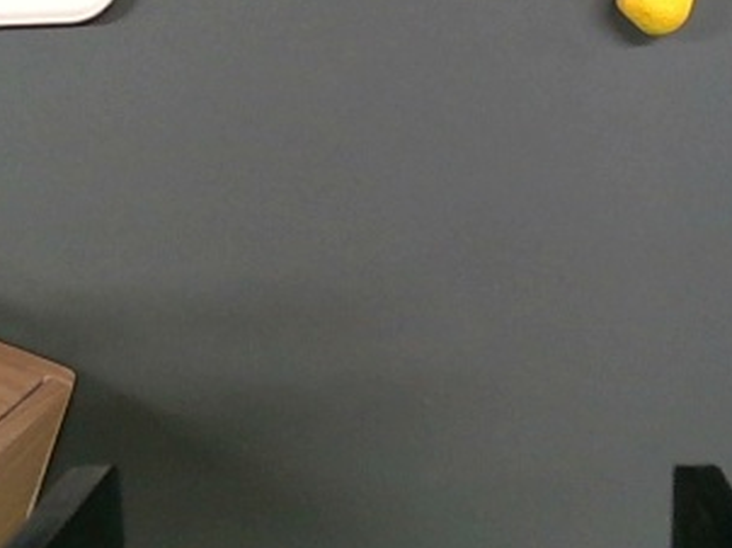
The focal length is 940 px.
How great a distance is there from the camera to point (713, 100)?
20.53 inches

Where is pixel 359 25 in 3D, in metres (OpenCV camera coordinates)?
(-0.003, -0.143, 0.528)

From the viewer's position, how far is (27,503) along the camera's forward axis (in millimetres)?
619

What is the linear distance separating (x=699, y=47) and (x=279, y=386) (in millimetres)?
329

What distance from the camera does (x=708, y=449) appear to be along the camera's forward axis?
59.4 centimetres

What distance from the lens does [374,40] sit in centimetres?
53.0

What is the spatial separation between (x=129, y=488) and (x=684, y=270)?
38.2 centimetres

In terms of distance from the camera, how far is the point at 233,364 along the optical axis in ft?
1.987

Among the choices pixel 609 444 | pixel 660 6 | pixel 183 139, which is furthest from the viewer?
pixel 609 444

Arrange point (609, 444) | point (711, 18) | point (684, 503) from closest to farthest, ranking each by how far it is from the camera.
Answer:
point (684, 503)
point (711, 18)
point (609, 444)

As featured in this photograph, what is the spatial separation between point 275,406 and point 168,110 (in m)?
0.197

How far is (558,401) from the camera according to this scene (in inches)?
23.33

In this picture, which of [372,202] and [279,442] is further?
[279,442]

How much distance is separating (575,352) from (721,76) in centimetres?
19.0

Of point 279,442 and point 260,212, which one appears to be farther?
point 279,442

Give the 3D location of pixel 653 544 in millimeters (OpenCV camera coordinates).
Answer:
(188, 176, 619)

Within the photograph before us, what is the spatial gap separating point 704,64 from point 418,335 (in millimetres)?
237

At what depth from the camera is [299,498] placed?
63.2 cm

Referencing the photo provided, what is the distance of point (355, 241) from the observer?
1.873 ft

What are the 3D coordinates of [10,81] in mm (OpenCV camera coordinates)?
(-209, -115, 560)

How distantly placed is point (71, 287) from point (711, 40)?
16.29 inches

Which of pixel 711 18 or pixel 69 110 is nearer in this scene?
pixel 711 18

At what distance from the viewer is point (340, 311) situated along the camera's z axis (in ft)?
1.926
